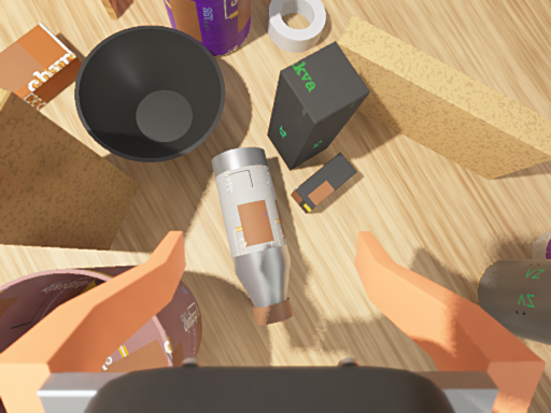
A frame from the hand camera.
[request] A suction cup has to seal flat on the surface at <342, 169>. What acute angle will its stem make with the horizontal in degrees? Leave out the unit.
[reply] 90
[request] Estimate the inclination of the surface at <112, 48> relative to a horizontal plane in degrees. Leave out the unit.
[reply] 64
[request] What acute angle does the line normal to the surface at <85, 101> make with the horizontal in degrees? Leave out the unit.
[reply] 25
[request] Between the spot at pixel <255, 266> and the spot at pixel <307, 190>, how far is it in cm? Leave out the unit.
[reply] 7.6
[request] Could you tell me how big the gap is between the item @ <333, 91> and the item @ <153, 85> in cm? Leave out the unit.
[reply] 3.6
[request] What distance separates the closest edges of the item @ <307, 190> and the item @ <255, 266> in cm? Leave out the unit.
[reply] 1.6
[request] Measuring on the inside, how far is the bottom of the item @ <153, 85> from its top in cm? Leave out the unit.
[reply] 4.4
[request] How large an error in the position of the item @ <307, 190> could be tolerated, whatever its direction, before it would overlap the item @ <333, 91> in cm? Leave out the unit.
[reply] 1.2
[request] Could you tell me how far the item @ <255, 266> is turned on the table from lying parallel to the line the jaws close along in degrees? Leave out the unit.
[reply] 77
